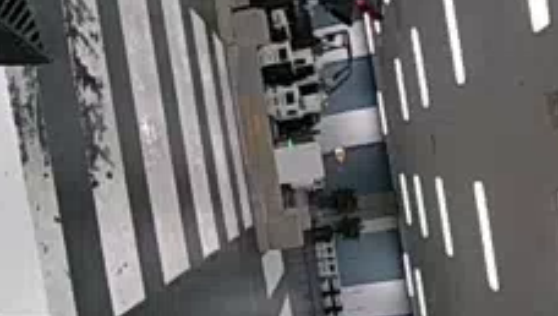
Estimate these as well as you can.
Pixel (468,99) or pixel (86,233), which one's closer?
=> Pixel (86,233).
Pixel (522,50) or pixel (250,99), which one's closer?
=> Pixel (522,50).
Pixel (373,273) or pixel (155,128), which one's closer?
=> Pixel (155,128).
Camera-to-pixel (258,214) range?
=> Approximately 670 centimetres.
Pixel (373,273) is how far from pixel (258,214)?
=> Approximately 845 centimetres.
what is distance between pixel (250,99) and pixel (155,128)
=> Approximately 403 centimetres.
